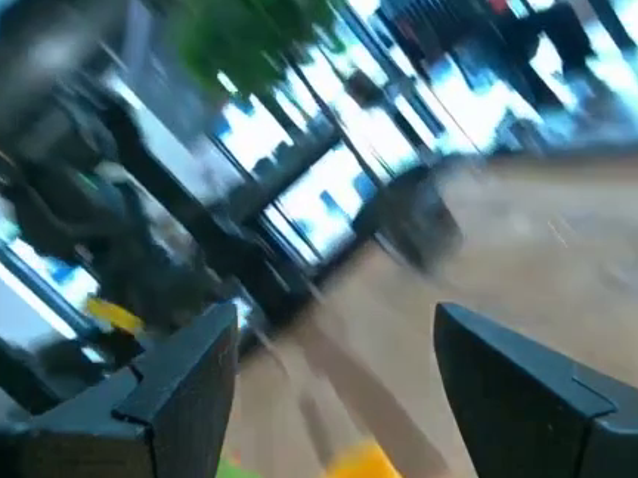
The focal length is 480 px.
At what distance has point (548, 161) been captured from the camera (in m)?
0.58

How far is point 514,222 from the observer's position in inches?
20.61

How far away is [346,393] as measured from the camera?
0.48 meters

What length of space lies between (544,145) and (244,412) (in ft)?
1.65

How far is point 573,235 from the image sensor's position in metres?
0.43

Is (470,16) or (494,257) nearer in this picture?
(494,257)

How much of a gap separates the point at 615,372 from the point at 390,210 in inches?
12.04

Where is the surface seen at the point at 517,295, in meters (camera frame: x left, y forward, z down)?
(-0.171, 0.420, 0.049)

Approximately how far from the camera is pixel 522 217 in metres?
0.52

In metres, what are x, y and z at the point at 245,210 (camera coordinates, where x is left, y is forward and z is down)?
(0.188, 1.221, -0.074)

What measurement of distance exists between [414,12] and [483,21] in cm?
32.4

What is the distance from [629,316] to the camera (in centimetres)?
32.4

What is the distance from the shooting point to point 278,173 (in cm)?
122.1

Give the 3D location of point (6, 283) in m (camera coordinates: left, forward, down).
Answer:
(1.973, 2.909, 0.284)

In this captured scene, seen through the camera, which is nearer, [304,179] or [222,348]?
[222,348]

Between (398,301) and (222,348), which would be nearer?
(222,348)

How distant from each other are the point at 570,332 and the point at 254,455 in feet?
1.10

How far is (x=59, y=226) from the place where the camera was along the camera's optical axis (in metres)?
0.33

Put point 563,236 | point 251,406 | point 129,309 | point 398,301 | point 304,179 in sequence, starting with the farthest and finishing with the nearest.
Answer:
point 304,179
point 251,406
point 398,301
point 563,236
point 129,309

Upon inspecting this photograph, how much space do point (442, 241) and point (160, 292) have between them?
0.34 meters

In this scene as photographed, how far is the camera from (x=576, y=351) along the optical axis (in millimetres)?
331

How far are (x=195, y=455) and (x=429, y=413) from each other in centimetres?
34.0

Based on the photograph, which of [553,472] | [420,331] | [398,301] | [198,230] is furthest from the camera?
[198,230]
